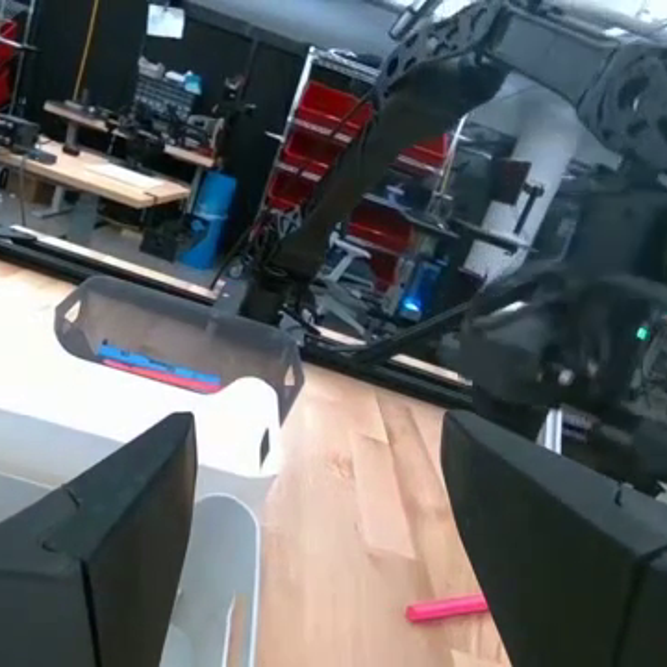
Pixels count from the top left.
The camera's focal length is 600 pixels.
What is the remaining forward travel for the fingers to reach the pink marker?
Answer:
The pink marker: 0.208 metres.
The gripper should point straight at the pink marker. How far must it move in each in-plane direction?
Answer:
Jog 0.102 metres to the right and 0.241 metres down.
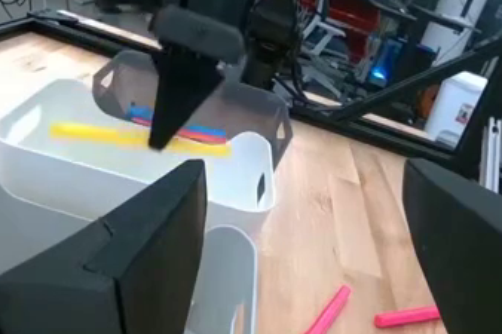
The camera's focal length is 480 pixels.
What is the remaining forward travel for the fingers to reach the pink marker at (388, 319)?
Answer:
The pink marker at (388, 319): 0.201 metres.
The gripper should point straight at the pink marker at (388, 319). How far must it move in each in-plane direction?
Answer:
Jog 0.086 metres to the right and 0.237 metres down.
